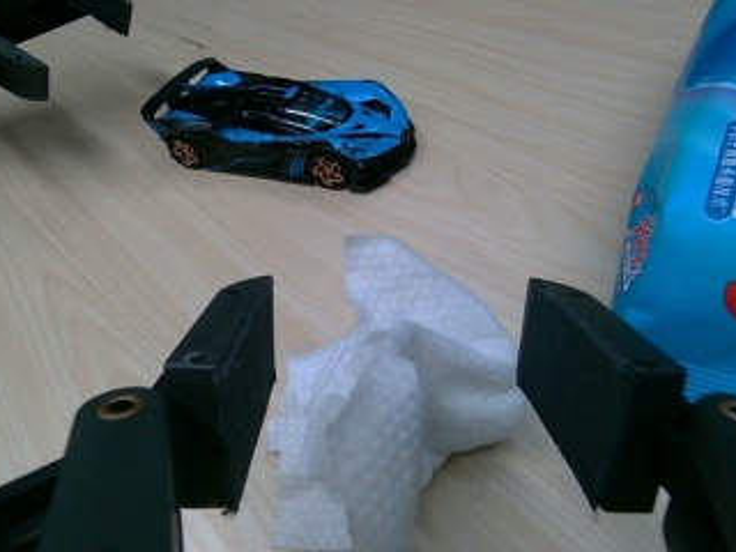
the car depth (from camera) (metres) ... 0.251
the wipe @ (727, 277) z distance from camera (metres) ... 0.127
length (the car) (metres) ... 0.155
